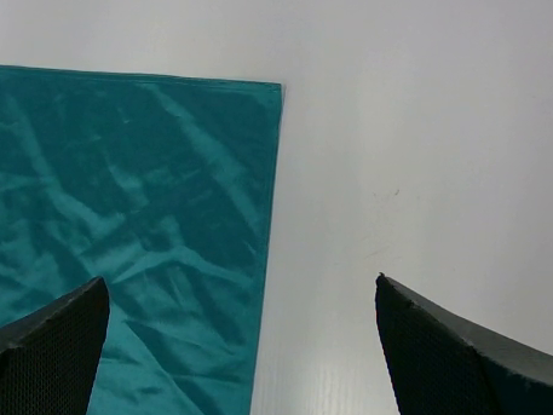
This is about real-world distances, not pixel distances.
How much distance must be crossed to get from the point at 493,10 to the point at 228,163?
26.4 cm

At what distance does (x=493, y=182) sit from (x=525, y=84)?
9.0 centimetres

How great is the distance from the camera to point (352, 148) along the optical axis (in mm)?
391

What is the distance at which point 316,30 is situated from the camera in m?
0.414

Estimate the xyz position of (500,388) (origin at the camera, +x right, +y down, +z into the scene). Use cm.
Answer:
(3.6, 2.9, 7.7)

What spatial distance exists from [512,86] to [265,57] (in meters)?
0.206

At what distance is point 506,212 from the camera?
0.380m

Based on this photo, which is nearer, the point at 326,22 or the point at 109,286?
the point at 109,286

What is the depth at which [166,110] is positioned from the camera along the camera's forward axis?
39.7 cm

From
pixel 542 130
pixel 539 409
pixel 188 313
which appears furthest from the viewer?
pixel 542 130

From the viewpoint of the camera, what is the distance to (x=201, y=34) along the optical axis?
413 mm

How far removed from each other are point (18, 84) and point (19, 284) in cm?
17.8

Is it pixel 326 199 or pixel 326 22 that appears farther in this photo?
pixel 326 22

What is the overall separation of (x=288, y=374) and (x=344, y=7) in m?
0.310

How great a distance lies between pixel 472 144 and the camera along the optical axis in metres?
0.392

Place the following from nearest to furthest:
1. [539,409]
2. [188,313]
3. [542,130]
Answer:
[539,409]
[188,313]
[542,130]

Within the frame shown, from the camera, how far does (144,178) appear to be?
1.263 feet

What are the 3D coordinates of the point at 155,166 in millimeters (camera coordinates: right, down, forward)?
(-100, -34, 387)

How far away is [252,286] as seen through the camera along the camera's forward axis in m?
0.367

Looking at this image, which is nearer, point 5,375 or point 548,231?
point 5,375

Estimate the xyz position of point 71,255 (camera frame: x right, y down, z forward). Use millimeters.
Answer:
(-166, 39, 372)

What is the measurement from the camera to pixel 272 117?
1.301 feet

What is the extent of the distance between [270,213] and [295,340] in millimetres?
100
